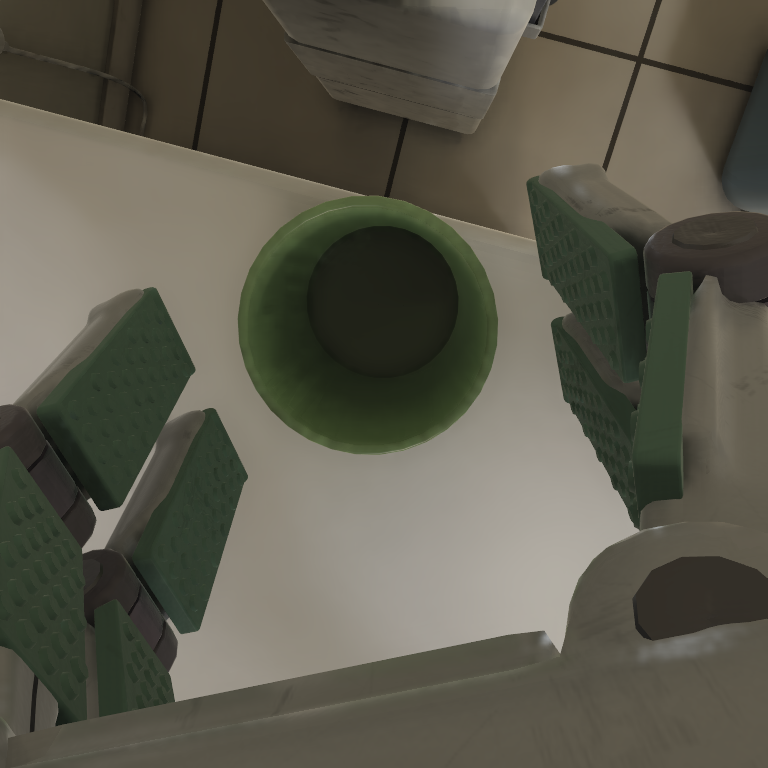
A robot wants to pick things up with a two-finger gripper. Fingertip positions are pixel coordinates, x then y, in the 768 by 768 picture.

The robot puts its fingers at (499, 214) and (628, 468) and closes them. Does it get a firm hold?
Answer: No

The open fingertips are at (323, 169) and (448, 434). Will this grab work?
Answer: Yes

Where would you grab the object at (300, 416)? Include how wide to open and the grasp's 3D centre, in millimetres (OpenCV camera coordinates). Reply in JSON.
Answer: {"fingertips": [[254, 235], [500, 377]], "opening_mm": 82, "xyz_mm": [-1, -22, 192]}

